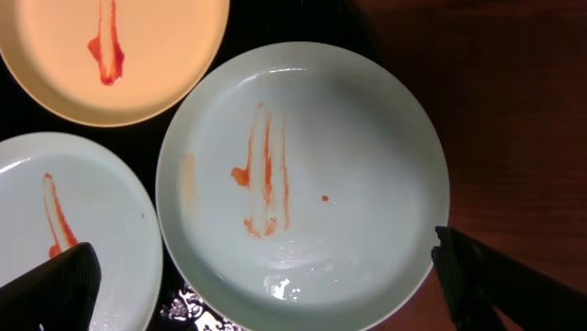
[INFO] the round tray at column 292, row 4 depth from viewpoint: 26 centimetres
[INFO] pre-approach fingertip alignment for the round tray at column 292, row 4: 3 centimetres to the right, 6 centimetres up
